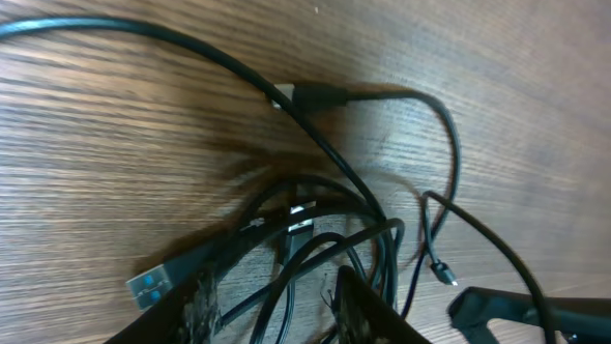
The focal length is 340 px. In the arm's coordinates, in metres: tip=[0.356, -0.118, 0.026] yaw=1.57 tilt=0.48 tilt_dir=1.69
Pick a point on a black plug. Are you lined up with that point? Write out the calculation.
Black plug: pixel (443, 274)
Spot straight below the gripper: (229, 212)
Error right in the image ~ 0.136 m
Error up in the image ~ -0.080 m
Image right, in the arm's axes = (cos(yaw), sin(yaw)) = (cos(1.57), sin(1.57)) = (0.001, 1.000)
Image up, in the arm's axes = (-sin(yaw), cos(yaw)) = (-1.000, 0.001)
Move = error right * image right + error up * image up = 0.136 * (0.001, 1.000) + (-0.080) * (-1.000, 0.001) = (0.080, 0.136) m
New position = tip + move = (0.356, -0.118) + (0.080, 0.136) = (0.436, 0.018) m
Length of the move = sqrt(0.080**2 + 0.136**2) = 0.158 m
Lined up (within 0.02 m)? 0.158 >= 0.02, so no
